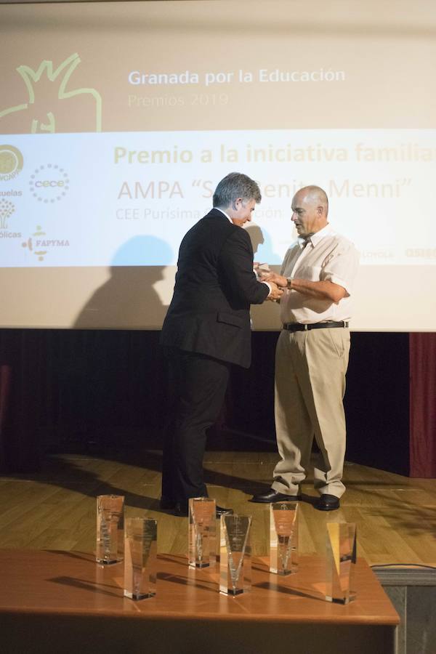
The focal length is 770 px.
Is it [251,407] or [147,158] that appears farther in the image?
[251,407]

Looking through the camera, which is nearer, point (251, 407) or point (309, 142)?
point (309, 142)

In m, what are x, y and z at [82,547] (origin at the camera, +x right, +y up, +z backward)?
(-0.49, -0.80, -2.81)

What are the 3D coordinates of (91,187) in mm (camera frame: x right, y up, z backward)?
(-615, 683, -3779)

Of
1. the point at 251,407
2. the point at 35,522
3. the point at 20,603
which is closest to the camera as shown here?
the point at 20,603

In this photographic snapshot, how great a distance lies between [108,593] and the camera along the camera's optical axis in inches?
57.2

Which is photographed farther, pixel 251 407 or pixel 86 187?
pixel 251 407

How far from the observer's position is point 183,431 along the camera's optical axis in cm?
330

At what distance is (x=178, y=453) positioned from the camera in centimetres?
328

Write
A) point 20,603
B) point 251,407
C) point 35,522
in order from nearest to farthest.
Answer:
point 20,603
point 35,522
point 251,407

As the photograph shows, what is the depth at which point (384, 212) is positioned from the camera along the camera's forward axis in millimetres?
3686

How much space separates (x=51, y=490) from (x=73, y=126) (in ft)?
6.00

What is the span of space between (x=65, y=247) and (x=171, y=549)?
1669 mm

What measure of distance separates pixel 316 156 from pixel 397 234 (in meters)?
0.54

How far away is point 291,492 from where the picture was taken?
3.59 m

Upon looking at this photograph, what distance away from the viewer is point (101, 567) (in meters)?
1.63

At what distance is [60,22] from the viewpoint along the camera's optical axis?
3.79m

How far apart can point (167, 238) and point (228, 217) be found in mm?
507

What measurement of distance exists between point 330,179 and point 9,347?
2100 millimetres

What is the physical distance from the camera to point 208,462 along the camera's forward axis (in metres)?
4.91

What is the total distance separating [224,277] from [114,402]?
3.73 m

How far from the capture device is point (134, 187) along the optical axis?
3.76 meters

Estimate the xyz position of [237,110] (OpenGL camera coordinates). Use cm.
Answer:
(10, 105, -375)
